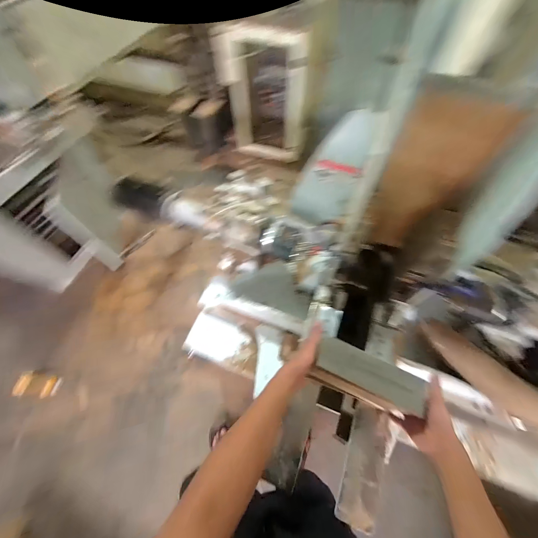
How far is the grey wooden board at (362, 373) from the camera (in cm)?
48.9
